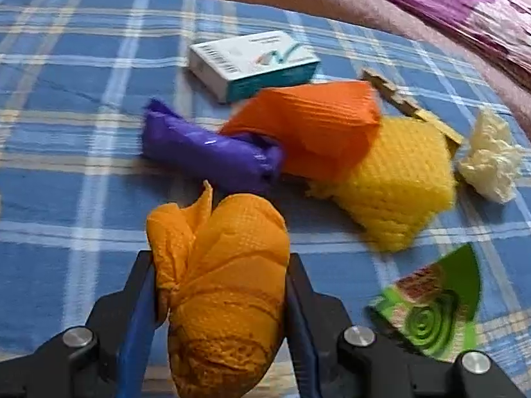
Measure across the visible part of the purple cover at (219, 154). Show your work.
Real size ≈ 7.1 cm
Edges: (143, 128), (278, 175)
Size in pixels = sqrt((278 - 143)^2 + (175 - 128)^2) = 143 px
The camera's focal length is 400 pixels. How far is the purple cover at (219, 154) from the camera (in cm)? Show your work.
Distance from the camera = focal length * real size / size in pixels = 400 * 7.1 / 143 = 19.9 cm
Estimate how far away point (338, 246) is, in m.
0.198
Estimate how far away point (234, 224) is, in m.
0.109
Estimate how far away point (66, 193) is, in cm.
19.4
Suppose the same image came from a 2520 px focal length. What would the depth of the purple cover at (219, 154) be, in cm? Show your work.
Distance from the camera = focal length * real size / size in pixels = 2520 * 7.1 / 143 = 125.1 cm
